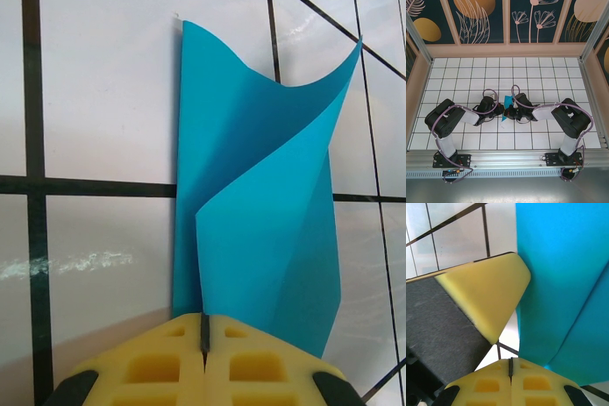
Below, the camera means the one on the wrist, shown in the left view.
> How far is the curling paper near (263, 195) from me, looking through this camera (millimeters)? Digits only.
109
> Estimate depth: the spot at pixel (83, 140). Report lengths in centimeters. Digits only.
8.5
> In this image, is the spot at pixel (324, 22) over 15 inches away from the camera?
No.
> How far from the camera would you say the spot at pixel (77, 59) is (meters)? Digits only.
0.086
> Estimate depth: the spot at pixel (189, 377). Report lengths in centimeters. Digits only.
6.2
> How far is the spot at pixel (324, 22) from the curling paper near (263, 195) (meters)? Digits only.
0.133
